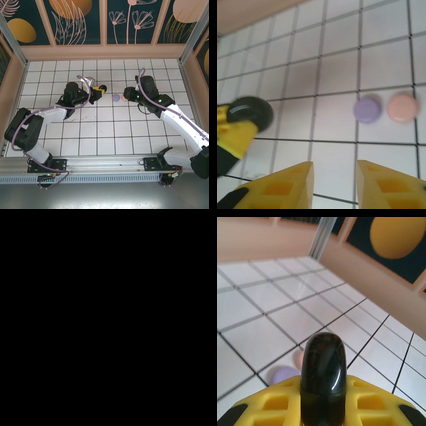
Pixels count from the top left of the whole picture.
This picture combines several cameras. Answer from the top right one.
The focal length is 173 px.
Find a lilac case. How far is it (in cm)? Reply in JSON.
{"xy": [367, 109], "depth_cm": 30.0}
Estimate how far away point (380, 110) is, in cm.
29.9
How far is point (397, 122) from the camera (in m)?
0.29
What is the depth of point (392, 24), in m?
0.35
